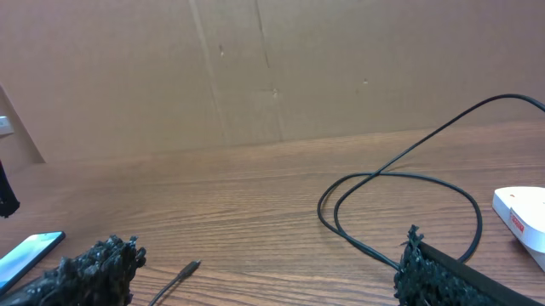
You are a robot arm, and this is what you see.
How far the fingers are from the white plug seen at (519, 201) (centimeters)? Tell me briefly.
It's 34.2 cm.

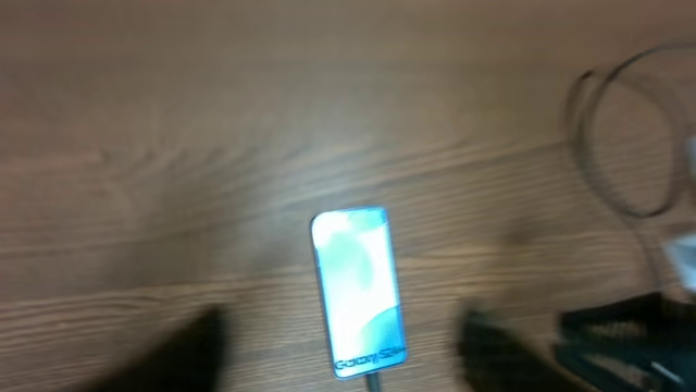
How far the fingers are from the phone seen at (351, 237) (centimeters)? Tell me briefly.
It's 25.5 cm.

